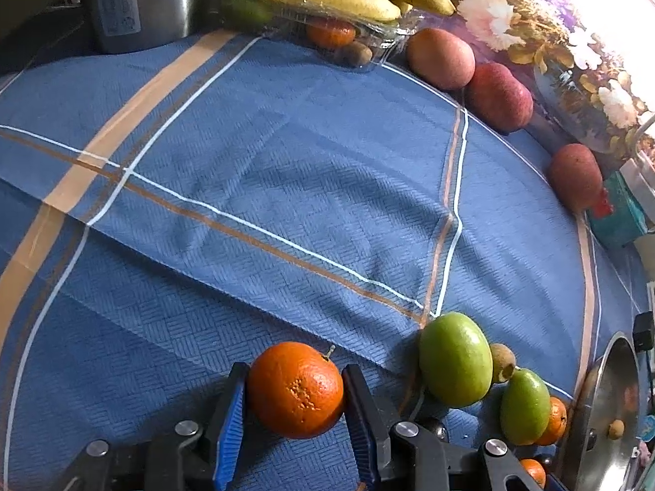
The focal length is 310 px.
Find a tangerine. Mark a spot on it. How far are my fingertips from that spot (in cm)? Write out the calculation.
Where the fingertips would meet: pixel (291, 369), depth ≈ 13.1 cm
Tangerine: pixel (294, 386), depth ≈ 9.3 cm
Ahead = object depth − fingertip depth = 9.3 − 13.1 = -3.8 cm
Right of the fingertips ≈ 0.1 cm
Down from the fingertips ≈ -0.4 cm
Straight-line distance = √(ahead² + right² + down²) = √((-3.8)² + 0.1² + (-0.4)²) = 3.8 cm
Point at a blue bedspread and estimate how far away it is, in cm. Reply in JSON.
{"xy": [114, 229], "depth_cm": 13.7}
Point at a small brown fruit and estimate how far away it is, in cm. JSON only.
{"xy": [503, 358], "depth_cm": 14.3}
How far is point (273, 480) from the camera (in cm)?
12.3
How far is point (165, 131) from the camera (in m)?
0.157
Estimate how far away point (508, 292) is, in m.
0.178
